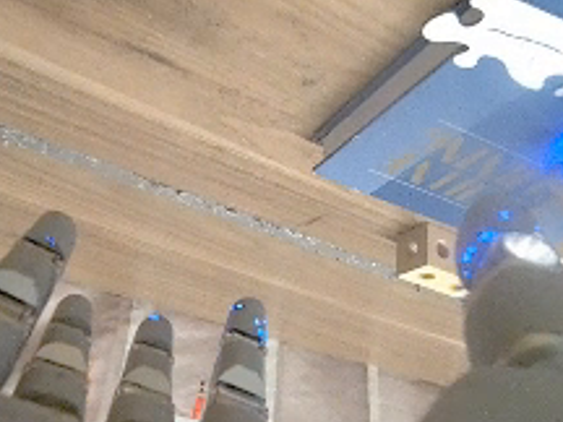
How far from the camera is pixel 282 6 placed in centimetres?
24.6

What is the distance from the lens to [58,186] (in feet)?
1.30

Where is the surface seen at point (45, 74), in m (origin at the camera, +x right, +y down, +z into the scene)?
(-0.120, -0.063, 0.293)

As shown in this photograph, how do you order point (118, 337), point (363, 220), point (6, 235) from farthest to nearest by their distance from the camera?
1. point (118, 337)
2. point (6, 235)
3. point (363, 220)

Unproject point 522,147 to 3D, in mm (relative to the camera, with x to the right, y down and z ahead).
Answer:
(107, -25, 281)

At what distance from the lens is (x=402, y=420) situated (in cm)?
78.5

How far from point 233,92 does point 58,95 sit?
0.308 feet

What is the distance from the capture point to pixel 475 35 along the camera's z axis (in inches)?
8.75

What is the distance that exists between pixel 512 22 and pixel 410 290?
32.3 centimetres

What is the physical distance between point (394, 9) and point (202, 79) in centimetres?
9.4

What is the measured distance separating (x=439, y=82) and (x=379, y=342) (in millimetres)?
473

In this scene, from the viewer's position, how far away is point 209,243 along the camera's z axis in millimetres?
464

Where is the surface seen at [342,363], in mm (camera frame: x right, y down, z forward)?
(77, 186, 754)

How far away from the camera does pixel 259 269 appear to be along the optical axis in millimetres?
501

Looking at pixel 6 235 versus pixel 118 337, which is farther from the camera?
pixel 118 337

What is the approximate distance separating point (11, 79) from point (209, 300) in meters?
0.34

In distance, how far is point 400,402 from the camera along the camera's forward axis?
2.601 feet

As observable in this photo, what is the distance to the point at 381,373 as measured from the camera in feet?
2.58

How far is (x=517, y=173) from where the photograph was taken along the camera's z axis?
0.979 ft

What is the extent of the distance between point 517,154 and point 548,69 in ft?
0.19

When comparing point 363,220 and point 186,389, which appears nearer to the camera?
point 363,220

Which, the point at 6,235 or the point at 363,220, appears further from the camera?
the point at 6,235

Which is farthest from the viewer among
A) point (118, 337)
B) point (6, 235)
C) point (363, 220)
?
point (118, 337)
